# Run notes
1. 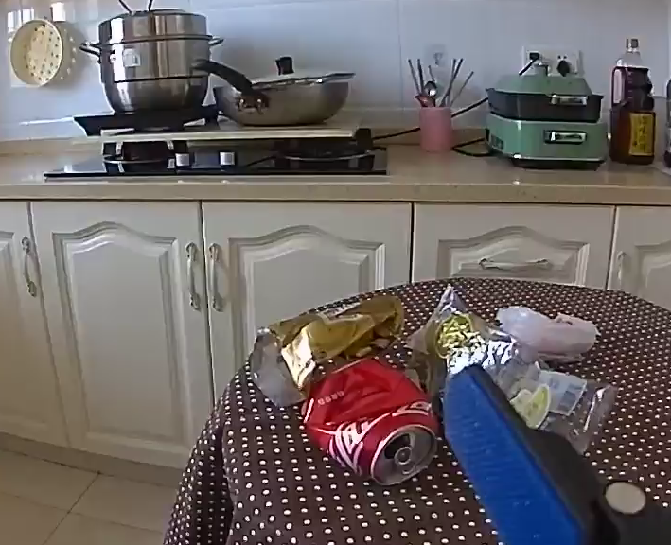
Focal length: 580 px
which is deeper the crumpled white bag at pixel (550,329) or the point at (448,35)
The point at (448,35).
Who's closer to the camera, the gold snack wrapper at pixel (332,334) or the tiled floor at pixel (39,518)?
The gold snack wrapper.
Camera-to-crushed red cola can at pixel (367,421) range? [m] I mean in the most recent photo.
0.403 m.
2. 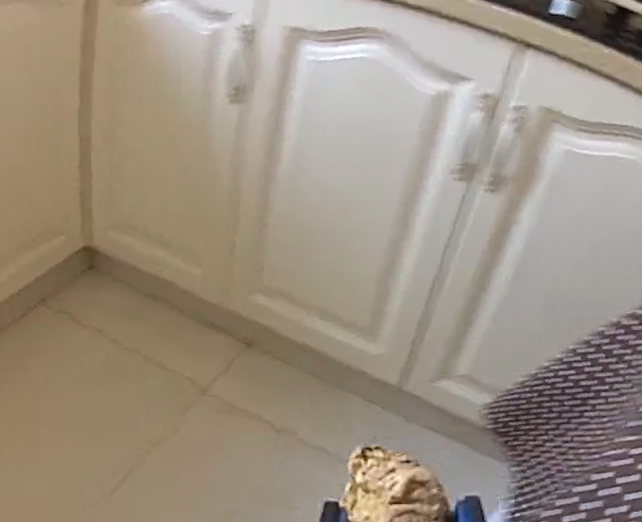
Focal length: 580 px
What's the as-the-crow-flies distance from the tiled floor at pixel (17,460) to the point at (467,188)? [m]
0.890 m.
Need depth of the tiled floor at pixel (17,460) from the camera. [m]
0.892 m.
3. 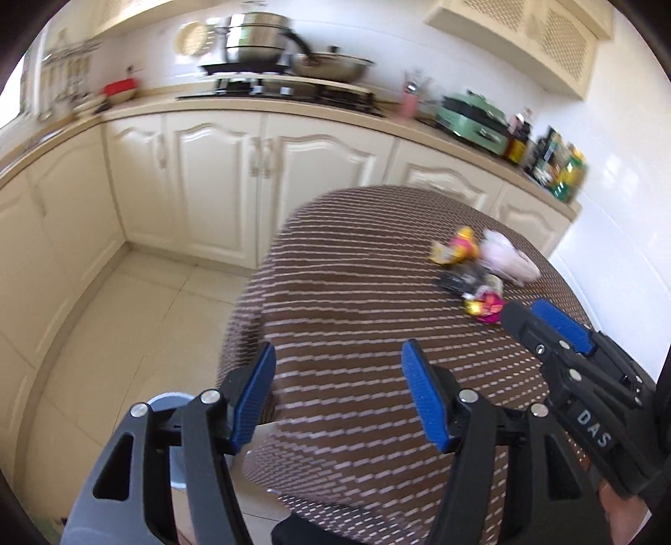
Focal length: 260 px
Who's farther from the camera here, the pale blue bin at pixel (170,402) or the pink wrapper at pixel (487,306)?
The pale blue bin.
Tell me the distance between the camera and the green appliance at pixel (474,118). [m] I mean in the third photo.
0.677 m.
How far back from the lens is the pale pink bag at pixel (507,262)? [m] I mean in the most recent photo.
0.294 m.
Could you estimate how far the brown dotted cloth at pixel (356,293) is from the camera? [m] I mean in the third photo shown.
0.246 m.
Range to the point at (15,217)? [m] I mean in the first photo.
1.160 m.
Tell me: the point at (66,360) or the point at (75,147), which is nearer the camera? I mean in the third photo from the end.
The point at (66,360).
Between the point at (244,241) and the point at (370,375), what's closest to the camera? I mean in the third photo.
The point at (370,375).
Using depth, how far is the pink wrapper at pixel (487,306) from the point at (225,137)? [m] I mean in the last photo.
0.857 m.
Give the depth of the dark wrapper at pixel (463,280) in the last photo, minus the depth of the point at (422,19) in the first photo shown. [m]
-1.201 m.
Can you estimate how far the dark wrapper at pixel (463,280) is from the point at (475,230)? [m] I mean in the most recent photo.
0.219 m.
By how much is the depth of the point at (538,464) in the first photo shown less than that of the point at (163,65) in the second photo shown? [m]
0.920 m.
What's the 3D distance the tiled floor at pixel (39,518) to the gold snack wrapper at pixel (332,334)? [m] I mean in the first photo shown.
1.158 m.
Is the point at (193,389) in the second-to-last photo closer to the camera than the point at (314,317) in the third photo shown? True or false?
False.
